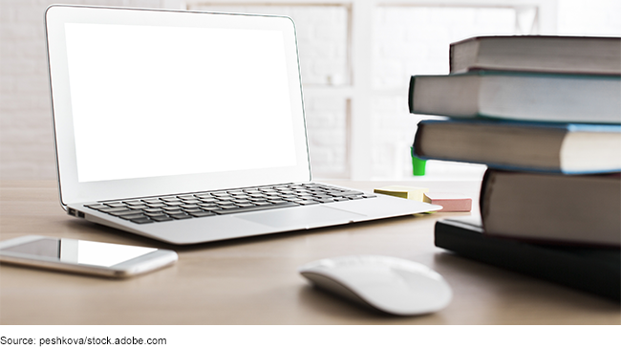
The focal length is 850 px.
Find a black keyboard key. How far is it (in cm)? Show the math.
Pixel: (253, 208)
Opposite edges: (212, 211), (296, 205)
Apparent span = sqrt((296 - 212)^2 + (211 - 205)^2) = 84 px
True span: about 7.9 cm
Distance from the camera = focal length * true span / apparent span = 850 * 7.9 / 84 = 79.9 cm
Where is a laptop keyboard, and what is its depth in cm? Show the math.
Pixel: (223, 201)
Opposite edges: (88, 207), (374, 195)
Apparent span = sqrt((374 - 88)^2 + (207 - 195)^2) = 286 px
True span: about 28.1 cm
Distance from the camera = focal length * true span / apparent span = 850 * 28.1 / 286 = 83.5 cm
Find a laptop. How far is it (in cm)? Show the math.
Pixel: (188, 125)
Opposite edges: (48, 59), (438, 208)
Apparent span = sqrt((438 - 48)^2 + (208 - 59)^2) = 417 px
True span: about 43.5 cm
Distance from the camera = focal length * true span / apparent span = 850 * 43.5 / 417 = 88.7 cm
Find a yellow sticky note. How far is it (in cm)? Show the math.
Pixel: (403, 191)
Opposite edges: (373, 190), (428, 191)
Apparent span = sqrt((428 - 373)^2 + (191 - 190)^2) = 55 px
True span: about 6.1 cm
Distance from the camera = focal length * true span / apparent span = 850 * 6.1 / 55 = 94.3 cm
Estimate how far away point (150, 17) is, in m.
0.901
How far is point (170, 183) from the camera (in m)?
0.882
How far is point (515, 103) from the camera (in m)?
0.626
